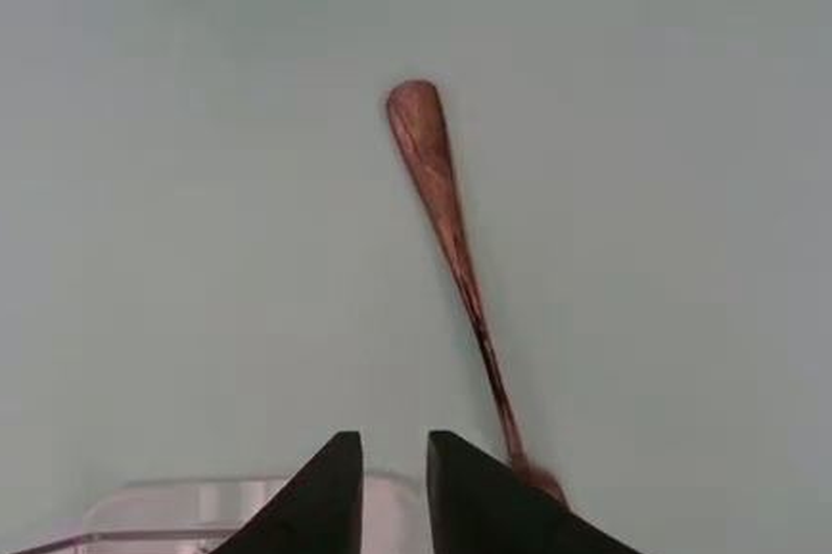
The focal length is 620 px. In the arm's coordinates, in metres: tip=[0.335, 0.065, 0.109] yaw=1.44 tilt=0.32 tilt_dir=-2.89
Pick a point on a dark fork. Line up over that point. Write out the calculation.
Dark fork: at (453, 255)
Spot straight below the gripper: (403, 385)
Gap right in the picture ≈ 0.017 m
Gap up in the picture ≈ 0.046 m
Picture right, in the arm's axes = (cos(yaw), sin(yaw)) = (cos(1.44), sin(1.44)) = (0.130, 0.991)
Picture up, in the arm's axes = (-sin(yaw), cos(yaw)) = (-0.991, 0.130)
Move = gap right × picture right + gap up × picture up = 0.017 × (0.130, 0.991) + 0.046 × (-0.991, 0.130) = (-0.043, 0.023) m
New position = tip + move = (0.335, 0.065) + (-0.043, 0.023) = (0.292, 0.088) m
Length of the move = √((-0.043)² + 0.023²) = 0.049 m
Already lined up (within 0.02 m)? 0.049 ≥ 0.02, so no
